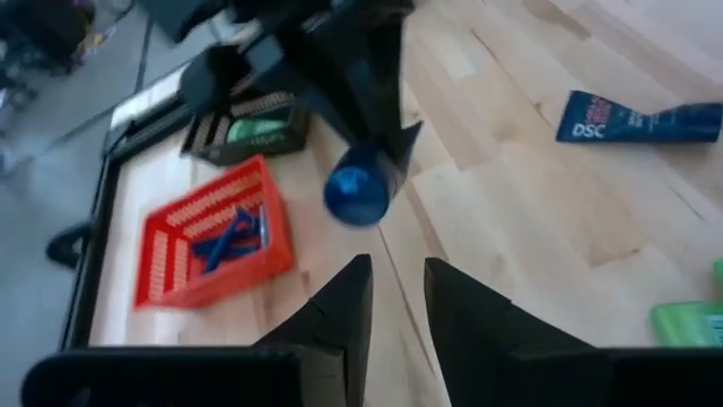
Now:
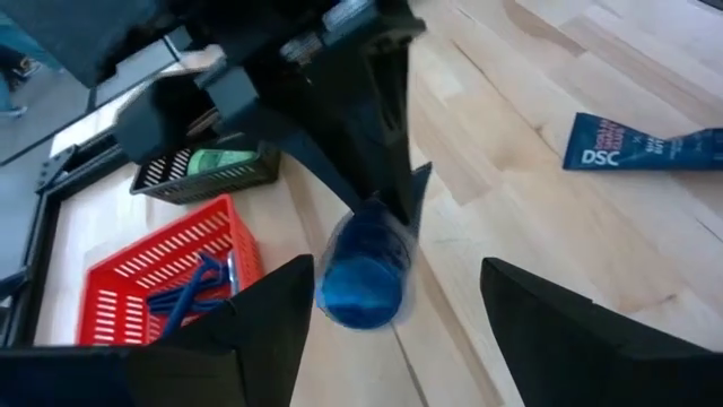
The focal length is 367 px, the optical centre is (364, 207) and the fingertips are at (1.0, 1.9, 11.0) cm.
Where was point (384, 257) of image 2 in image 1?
[374, 172]
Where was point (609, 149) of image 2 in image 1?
[597, 123]
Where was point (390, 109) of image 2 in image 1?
[380, 70]
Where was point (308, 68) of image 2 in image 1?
[321, 35]
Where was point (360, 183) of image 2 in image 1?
[359, 129]
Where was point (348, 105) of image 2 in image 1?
[349, 67]
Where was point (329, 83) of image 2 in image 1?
[335, 47]
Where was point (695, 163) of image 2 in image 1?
[670, 135]
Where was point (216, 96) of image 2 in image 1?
[253, 59]
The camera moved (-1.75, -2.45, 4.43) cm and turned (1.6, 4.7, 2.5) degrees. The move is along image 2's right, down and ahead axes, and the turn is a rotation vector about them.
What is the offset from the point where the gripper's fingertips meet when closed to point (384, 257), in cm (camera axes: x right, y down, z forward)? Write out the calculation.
Same point in image 1: (374, 172)
Lens distortion: small
Without the rotation = (374, 172) rotated by (-1.6, -4.7, -2.5) degrees = (343, 183)
Shift in y = 183 - 257 = -74 px
Pixels from centre = 183 - 207 = -24 px
Depth = (focal length * move down - pixels from centre * move ahead) / shift = (367 * (-2.45) - (-24) * 4.43) / (-74) = (-899.15 - (-106.32)) / (-74) = -792.83 / (-74) = 10.7 cm
Right of the camera = (x - centre x) * depth / focal length = (384 - 364) * 10.7 / 367 = 0.6 cm
Down from the camera = (y - centre y) * depth / focal length = (257 - 207) * 10.7 / 367 = 1.5 cm
From the fingertips = (right, down, depth) - fingertips = (0.6, 1.5, 10.7) - (1.0, 1.9, 11.0) = (-0.4, -0.4, -0.3) cm
Between the fingers? yes
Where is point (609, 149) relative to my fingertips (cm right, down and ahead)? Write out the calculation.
Same point in image 1: (597, 123)
Lens distortion: small
Without the rotation = (597, 123) rotated by (-1.6, -4.7, -2.5) degrees = (552, 128)
Shift in x = 552 - 609 = -57 px
Pixels from centre = 552 - 364 = 188 px
Depth = (focal length * move right - pixels from centre * move ahead) / shift = (367 * (-1.75) - 188 * 4.43) / (-57) = (-642.25 - 832.84) / (-57) = -1475.09 / (-57) = 25.9 cm
Right of the camera ~ 17.5 cm
Down from the camera ~ -4.1 cm
From the fingertips = (right, down, depth) - fingertips = (17.5, -4.1, 25.9) - (1.0, 1.9, 11.0) = (16.5, -6.0, 14.9) cm
Between the fingers? no
